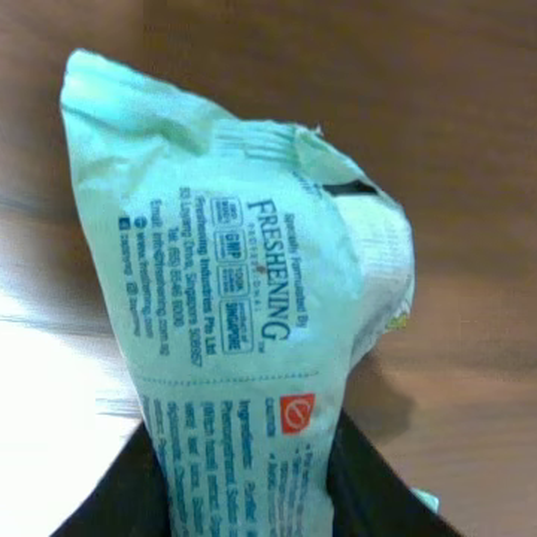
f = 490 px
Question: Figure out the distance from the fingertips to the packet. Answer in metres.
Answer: approximately 0.046 m

